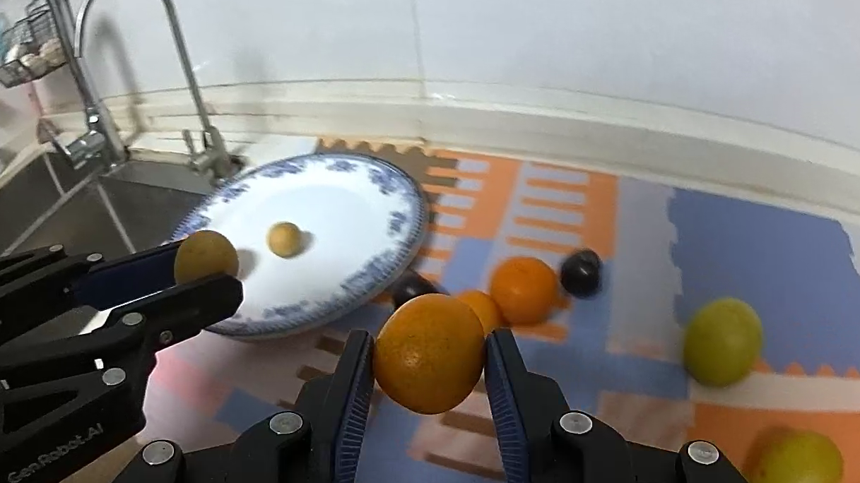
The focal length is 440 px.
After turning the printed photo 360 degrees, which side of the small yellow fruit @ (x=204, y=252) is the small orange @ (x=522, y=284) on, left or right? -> right
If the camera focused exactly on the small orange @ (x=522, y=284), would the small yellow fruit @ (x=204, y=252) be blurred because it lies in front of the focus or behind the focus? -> in front of the focus
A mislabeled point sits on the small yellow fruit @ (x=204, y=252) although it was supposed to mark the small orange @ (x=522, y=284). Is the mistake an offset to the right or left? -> left
